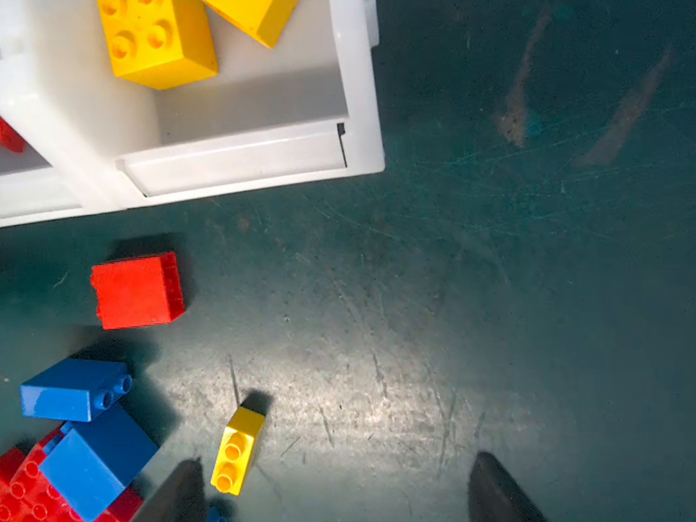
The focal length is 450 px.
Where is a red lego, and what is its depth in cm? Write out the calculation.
Pixel: (135, 286)
Opposite edges: (97, 299), (181, 285)
Size in the image = sqrt((181 - 97)^2 + (299 - 285)^2) = 85 px
Real size ≈ 4.2 cm
Depth = focal length * real size / size in the image = 450 * 4.2 / 85 = 22.2 cm
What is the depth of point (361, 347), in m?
0.225
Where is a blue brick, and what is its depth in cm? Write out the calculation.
Pixel: (78, 386)
Opposite edges: (74, 420), (78, 359)
Size in the image = sqrt((78 - 74)^2 + (420 - 359)^2) = 61 px
Real size ≈ 3.3 cm
Depth = focal length * real size / size in the image = 450 * 3.3 / 61 = 24.3 cm
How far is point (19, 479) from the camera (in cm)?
24.4
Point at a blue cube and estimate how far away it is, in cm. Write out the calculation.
Pixel: (105, 450)
Opposite edges: (64, 425), (125, 486)
Size in the image = sqrt((125 - 64)^2 + (486 - 425)^2) = 86 px
Real size ≈ 4.3 cm
Depth = focal length * real size / size in the image = 450 * 4.3 / 86 = 22.5 cm
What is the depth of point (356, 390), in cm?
22.9
